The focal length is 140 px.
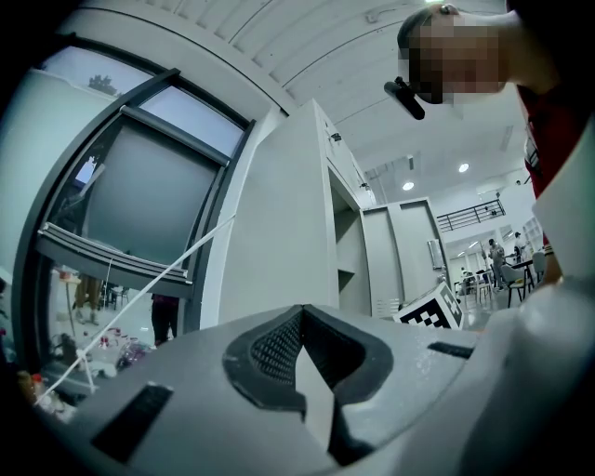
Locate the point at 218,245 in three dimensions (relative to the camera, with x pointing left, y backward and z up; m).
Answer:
(0.370, -0.603, -0.045)

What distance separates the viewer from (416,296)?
317mm

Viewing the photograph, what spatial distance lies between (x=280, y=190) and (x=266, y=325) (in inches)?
13.78

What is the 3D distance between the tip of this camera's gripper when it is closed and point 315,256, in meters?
0.121

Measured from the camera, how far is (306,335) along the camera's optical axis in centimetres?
9.6

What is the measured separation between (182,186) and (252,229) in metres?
0.753

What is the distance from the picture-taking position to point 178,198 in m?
0.705

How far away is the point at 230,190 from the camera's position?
78.6 cm

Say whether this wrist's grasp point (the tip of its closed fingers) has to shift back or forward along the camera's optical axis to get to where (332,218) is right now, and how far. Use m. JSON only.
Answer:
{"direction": "forward", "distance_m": 0.145}

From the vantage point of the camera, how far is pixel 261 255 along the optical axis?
0.331 meters

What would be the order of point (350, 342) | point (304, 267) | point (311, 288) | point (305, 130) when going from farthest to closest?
point (305, 130), point (304, 267), point (311, 288), point (350, 342)

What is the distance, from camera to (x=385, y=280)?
38.5cm

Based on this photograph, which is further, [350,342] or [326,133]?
[326,133]

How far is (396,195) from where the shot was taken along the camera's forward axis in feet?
15.748

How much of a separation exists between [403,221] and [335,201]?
0.250m

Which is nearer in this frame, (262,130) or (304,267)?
(304,267)

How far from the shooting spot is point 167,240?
0.637 metres

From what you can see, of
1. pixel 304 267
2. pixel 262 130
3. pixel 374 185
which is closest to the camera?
pixel 304 267

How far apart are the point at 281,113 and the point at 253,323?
5.593 feet

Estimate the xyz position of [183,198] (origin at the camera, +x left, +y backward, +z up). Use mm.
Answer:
(727, -730, 239)

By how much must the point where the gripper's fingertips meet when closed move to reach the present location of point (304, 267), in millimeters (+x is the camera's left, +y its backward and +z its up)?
(-2, -125, 0)

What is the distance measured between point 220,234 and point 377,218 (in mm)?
680

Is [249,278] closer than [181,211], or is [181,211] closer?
[249,278]

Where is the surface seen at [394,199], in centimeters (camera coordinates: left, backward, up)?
(-388.4, -494.4, 149.0)

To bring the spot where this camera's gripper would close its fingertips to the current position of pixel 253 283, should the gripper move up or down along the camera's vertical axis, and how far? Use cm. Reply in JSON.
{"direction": "down", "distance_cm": 5.9}

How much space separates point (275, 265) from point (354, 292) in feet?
0.996

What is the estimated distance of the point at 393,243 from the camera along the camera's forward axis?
0.405 metres
